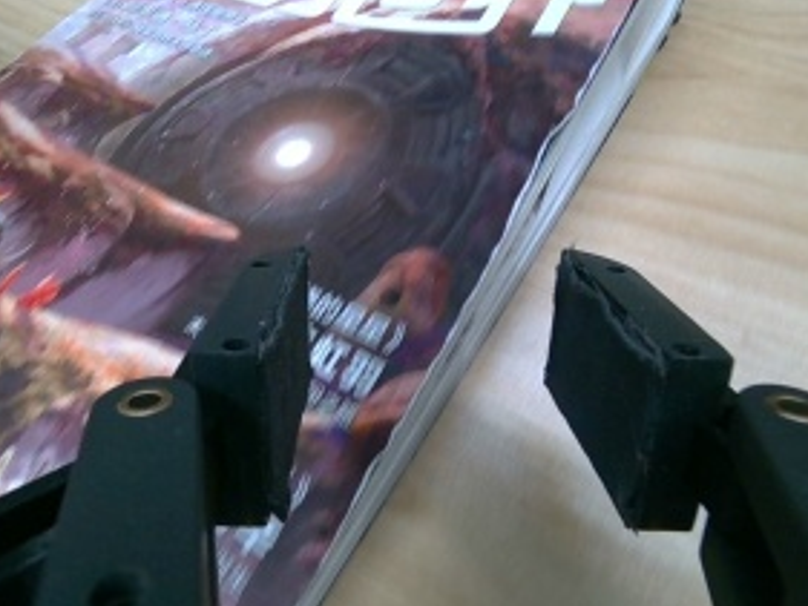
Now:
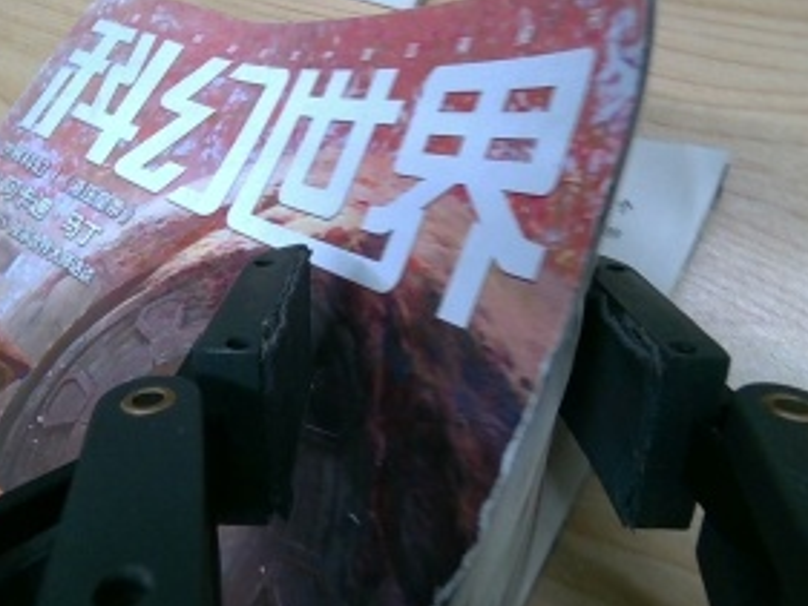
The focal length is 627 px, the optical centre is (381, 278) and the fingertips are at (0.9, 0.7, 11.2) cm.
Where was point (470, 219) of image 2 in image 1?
out of view
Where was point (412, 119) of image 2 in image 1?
out of view
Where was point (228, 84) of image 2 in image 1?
out of view
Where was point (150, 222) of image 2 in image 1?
[262, 22]
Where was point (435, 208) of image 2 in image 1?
out of view
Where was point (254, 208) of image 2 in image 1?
[357, 10]
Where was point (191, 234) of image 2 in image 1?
[299, 27]
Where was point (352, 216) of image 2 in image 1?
[451, 4]
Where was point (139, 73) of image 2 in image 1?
out of view
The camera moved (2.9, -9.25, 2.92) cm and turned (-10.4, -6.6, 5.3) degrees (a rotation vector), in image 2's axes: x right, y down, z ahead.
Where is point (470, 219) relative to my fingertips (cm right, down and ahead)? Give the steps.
Match in image 1: out of view, so can't triangulate
Depth ~ 9.6 cm
Right of the camera = (x - centre x) * depth / focal length = (470 - 381) * 9.6 / 627 = 1.4 cm
Down from the camera = (y - centre y) * depth / focal length = (219 - 278) * 9.6 / 627 = -0.9 cm
From the fingertips = (right, down, depth) - fingertips = (1.4, -0.9, 9.6) - (0.9, 0.7, 11.2) = (0.5, -1.6, -1.6) cm
Between the fingers? no
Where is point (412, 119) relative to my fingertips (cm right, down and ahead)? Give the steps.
Match in image 1: out of view, so can't triangulate
Depth ~ 11.7 cm
Right of the camera = (x - centre x) * depth / focal length = (412 - 381) * 11.7 / 627 = 0.6 cm
Down from the camera = (y - centre y) * depth / focal length = (119 - 278) * 11.7 / 627 = -3.0 cm
From the fingertips = (right, down, depth) - fingertips = (0.6, -3.0, 11.7) - (0.9, 0.7, 11.2) = (-0.3, -3.7, 0.5) cm
Between the fingers? no
